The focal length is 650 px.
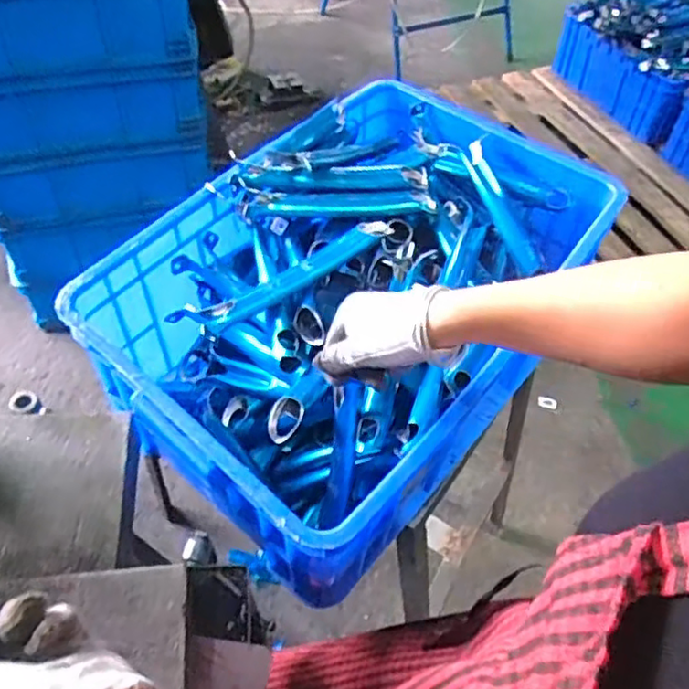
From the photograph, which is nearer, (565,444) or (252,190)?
(252,190)

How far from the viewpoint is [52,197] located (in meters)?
1.365

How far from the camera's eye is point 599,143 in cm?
196.1

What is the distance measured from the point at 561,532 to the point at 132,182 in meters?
1.174

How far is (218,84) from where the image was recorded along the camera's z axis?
7.059 ft

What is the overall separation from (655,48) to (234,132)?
1255mm

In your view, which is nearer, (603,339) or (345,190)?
(603,339)

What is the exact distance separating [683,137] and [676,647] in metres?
1.917

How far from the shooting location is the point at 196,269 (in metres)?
0.686

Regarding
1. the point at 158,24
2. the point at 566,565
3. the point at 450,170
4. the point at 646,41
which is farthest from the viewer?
the point at 646,41

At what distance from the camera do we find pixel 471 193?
29.38 inches

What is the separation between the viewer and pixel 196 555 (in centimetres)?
65.7

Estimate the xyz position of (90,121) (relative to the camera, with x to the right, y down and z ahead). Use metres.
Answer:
(-0.504, -0.442, 1.283)

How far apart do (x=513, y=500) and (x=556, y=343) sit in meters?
0.993

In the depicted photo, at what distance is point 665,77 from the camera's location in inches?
70.71

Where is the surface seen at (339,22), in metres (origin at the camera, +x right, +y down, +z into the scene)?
(-0.020, -1.250, 2.516)

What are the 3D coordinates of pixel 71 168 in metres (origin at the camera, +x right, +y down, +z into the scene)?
(-0.563, -0.363, 1.339)

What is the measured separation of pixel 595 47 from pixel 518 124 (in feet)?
0.993

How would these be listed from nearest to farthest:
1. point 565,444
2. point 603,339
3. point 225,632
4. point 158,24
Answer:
point 603,339 < point 225,632 < point 158,24 < point 565,444

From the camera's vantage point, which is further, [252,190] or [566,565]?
[252,190]

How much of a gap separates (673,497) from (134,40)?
1249 millimetres

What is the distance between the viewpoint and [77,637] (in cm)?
35.0

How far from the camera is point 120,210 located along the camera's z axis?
1442 millimetres
